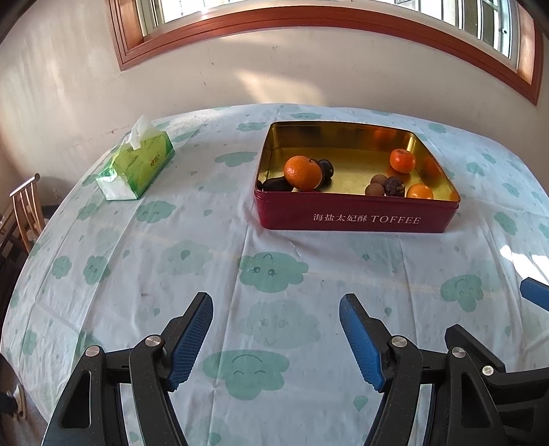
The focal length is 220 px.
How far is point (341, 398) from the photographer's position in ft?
0.416

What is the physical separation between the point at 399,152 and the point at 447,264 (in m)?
0.178

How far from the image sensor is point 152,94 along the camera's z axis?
0.623 meters

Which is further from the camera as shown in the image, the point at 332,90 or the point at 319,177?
the point at 332,90

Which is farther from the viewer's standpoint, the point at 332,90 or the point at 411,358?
the point at 332,90

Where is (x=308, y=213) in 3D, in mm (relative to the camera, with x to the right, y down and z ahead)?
(34, -10, 222)

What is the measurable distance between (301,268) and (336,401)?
0.126m

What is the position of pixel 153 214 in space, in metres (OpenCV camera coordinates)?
(-0.170, -0.014, 0.284)

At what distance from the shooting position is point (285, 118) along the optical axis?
45.1 cm

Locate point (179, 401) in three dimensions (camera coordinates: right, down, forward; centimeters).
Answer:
(-8.1, 14.7, 13.0)

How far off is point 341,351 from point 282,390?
57 mm

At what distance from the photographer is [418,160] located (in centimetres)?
29.1

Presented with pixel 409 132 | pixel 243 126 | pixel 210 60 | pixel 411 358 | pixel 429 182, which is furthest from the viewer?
pixel 210 60

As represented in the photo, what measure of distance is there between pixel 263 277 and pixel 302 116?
388mm

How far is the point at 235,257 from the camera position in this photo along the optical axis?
0.738 feet

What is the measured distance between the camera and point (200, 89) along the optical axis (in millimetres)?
610

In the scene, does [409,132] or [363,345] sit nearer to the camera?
[363,345]

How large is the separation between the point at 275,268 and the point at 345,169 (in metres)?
0.187

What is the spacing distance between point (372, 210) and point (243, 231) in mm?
139

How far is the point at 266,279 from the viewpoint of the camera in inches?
8.10

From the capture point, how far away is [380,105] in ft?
1.812

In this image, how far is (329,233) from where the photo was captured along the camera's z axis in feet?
0.772

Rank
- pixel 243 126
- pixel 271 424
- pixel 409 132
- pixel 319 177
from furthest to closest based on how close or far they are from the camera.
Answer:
1. pixel 243 126
2. pixel 409 132
3. pixel 319 177
4. pixel 271 424
